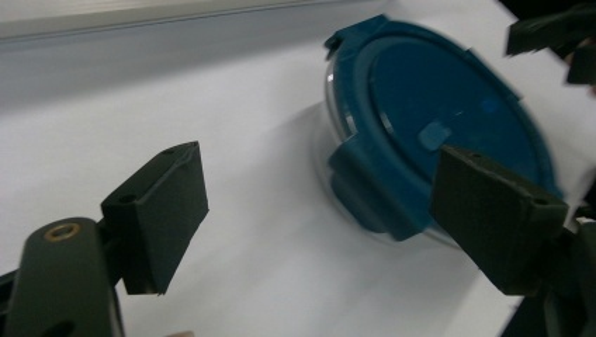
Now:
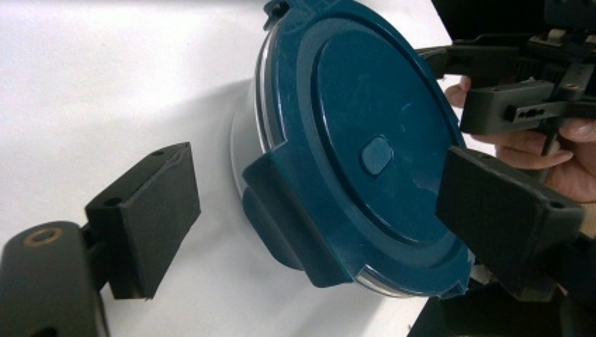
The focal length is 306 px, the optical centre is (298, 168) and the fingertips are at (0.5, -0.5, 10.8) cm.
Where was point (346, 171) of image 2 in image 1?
[407, 152]
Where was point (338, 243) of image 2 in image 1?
[407, 203]
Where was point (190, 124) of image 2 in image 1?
[279, 144]
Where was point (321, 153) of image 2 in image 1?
[384, 140]
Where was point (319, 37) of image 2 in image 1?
[370, 54]
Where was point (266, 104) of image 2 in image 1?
[337, 112]
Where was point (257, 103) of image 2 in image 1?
[330, 114]
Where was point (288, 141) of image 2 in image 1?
[357, 133]
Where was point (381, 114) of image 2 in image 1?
[434, 103]
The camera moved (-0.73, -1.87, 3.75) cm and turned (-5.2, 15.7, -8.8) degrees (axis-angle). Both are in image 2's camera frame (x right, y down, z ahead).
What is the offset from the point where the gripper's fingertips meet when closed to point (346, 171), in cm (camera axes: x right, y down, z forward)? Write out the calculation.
Match in image 1: (407, 152)
Lens distortion: small
Corrected for the turn = (407, 152) rotated by (5.2, -15.7, 8.8) degrees = (323, 135)
Disparity in y = 135 − 171 = -36 px
Pixels from centre = 135 − 168 = -33 px
Depth = (focal length × move down − pixels from centre × move ahead) ÷ disparity = (306 × (-1.87) − (-33) × 3.75) ÷ (-36) = (-572.22 − (-123.75)) ÷ (-36) = -448.47 ÷ (-36) = 12.5 cm
Right of the camera = (x − centre x) × depth ÷ focal length = (346 − 298) × 12.5 ÷ 306 = 2.0 cm
Down from the camera = (y − centre y) × depth ÷ focal length = (171 − 168) × 12.5 ÷ 306 = 0.1 cm
Offset = (right, down, depth) − fingertips = (2.0, 0.1, 12.5) − (0.5, -0.5, 10.8) = (1.5, 0.6, 1.7) cm
Would closing now pinch that exact spot? maybe
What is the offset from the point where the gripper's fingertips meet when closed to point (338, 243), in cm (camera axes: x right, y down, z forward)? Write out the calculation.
Match in image 1: (407, 203)
Lens distortion: small
Corrected for the turn = (407, 203) rotated by (5.2, -15.7, 8.8) degrees = (315, 183)
Disparity in y = 183 − 243 = -60 px
Pixels from centre = 183 − 168 = 15 px
Depth = (focal length × move down − pixels from centre × move ahead) ÷ disparity = (306 × (-1.87) − 15 × 3.75) ÷ (-60) = (-572.22 − 56.25) ÷ (-60) = -628.47 ÷ (-60) = 10.5 cm
Right of the camera = (x − centre x) × depth ÷ focal length = (338 − 298) × 10.5 ÷ 306 = 1.4 cm
Down from the camera = (y − centre y) × depth ÷ focal length = (243 − 168) × 10.5 ÷ 306 = 2.6 cm
Offset = (right, down, depth) − fingertips = (1.4, 2.6, 10.5) − (0.5, -0.5, 10.8) = (0.9, 3.1, -0.3) cm
Would closing now pinch that exact spot? no
